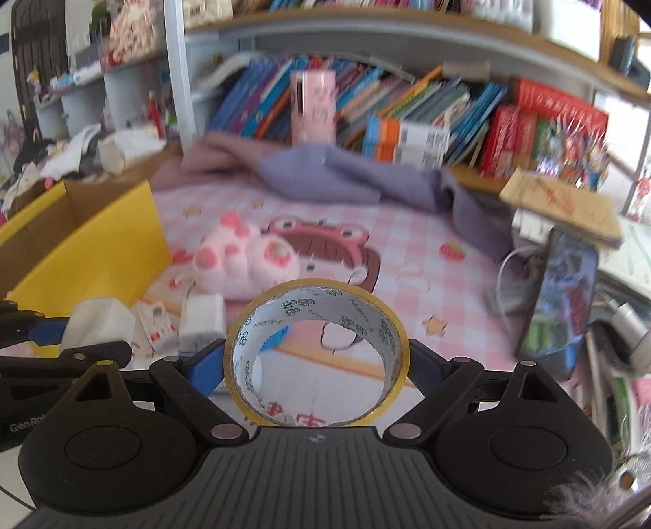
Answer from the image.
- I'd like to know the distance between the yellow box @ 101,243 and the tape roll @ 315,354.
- I get 238 mm.
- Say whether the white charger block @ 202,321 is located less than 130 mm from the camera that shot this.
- Nope
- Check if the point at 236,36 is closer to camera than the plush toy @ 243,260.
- Nope
